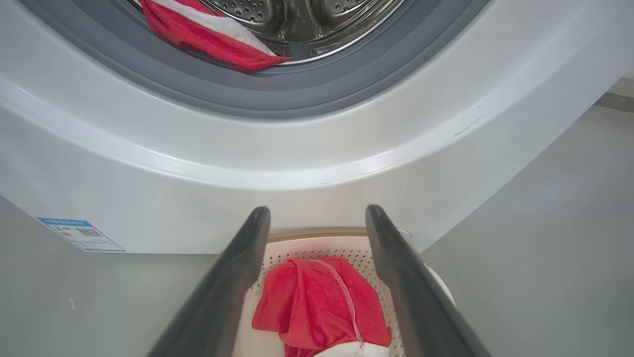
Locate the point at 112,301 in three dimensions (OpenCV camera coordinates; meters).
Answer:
(-0.331, 0.173, 0.377)

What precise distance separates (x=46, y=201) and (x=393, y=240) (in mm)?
388

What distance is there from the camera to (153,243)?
0.369 metres

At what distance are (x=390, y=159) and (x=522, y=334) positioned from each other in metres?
0.463

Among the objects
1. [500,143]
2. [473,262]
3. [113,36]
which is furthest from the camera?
[473,262]

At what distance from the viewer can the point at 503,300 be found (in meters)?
0.470

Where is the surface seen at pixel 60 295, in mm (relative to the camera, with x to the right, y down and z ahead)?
(-415, 162, 369)

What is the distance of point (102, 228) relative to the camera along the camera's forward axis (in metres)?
0.322

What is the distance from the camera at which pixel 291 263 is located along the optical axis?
322mm

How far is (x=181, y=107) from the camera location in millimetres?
203

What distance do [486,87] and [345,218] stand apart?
0.694ft

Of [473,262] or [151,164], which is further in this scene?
[473,262]

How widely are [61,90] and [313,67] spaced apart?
8.10 inches

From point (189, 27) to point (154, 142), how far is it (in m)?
0.109

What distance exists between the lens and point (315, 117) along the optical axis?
0.222 m

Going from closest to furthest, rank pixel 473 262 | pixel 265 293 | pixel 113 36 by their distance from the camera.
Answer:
pixel 113 36
pixel 265 293
pixel 473 262

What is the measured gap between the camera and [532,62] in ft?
0.580

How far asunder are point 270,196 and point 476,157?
0.739 ft

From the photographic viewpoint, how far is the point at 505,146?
236 mm

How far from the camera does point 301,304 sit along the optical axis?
292 millimetres

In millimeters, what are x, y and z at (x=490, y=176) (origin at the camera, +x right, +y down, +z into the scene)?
(200, -21, 276)

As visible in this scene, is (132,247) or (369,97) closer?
(369,97)
